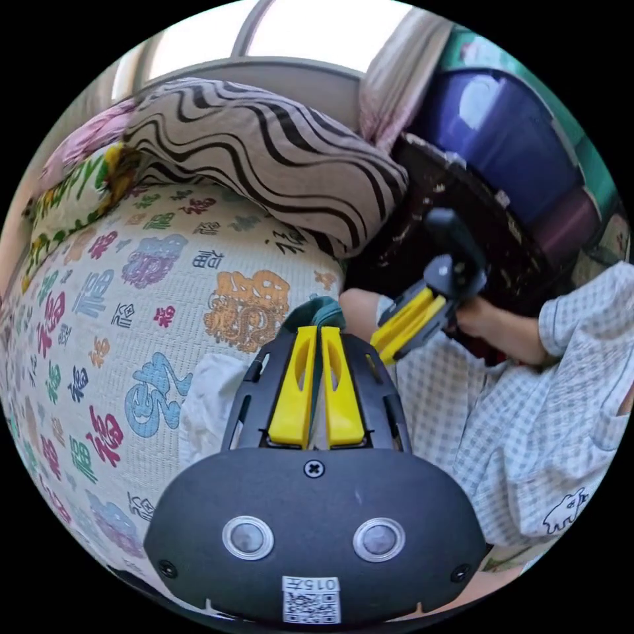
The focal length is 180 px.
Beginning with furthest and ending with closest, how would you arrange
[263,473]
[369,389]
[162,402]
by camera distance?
[162,402]
[369,389]
[263,473]

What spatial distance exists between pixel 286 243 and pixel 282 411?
445 millimetres

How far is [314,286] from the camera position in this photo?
40.2 centimetres

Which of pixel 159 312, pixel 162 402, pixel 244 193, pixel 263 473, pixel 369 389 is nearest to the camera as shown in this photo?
pixel 263 473

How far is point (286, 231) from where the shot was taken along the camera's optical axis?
460 millimetres

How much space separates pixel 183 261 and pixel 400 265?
20.29 inches

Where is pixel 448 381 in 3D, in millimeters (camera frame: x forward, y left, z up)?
(263, -216, -97)

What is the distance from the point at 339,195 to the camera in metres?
0.346

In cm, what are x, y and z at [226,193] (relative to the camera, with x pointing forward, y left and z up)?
(49.3, 32.4, 44.6)

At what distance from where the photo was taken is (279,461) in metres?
0.047

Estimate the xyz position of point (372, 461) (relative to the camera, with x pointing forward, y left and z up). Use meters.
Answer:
(0.047, -0.016, -0.042)

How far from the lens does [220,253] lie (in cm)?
37.4

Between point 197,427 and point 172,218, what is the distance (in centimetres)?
56.0

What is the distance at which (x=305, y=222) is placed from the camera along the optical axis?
397 mm

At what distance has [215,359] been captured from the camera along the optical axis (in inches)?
10.85

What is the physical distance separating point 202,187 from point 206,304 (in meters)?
0.547

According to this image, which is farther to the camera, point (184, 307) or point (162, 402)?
point (184, 307)

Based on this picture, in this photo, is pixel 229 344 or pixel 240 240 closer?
pixel 229 344

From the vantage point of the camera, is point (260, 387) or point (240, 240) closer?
point (260, 387)

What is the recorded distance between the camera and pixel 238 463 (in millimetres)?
45

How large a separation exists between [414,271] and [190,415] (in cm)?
53.8

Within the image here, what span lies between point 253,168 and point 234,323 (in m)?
0.347

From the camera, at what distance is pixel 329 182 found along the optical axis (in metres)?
0.332
